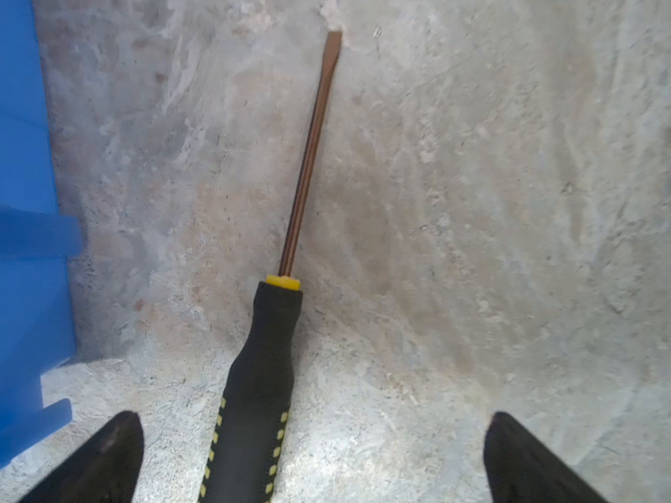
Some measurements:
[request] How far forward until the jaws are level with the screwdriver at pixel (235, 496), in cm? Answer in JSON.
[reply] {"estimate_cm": 0.7}
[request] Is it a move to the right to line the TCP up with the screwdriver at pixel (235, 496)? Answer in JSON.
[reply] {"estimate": false}
